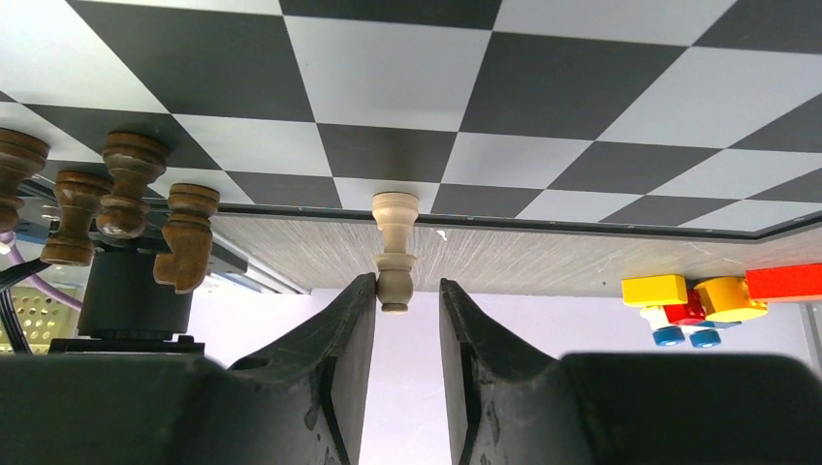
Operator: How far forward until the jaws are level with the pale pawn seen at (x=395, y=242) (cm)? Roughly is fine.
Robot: 1 cm
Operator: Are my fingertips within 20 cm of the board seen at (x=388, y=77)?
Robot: yep
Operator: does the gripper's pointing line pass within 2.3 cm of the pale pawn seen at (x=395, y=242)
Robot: yep
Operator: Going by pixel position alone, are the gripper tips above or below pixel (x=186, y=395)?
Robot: above
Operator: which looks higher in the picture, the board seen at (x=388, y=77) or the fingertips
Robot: the board seen at (x=388, y=77)
